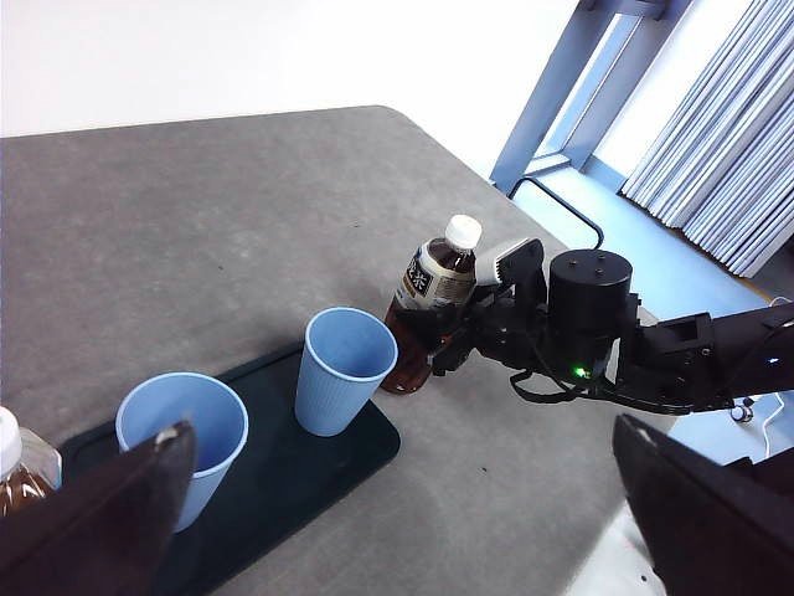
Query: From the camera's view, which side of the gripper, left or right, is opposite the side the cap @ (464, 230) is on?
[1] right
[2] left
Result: [2]
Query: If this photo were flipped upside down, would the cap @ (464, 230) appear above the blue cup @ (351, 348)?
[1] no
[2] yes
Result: [1]
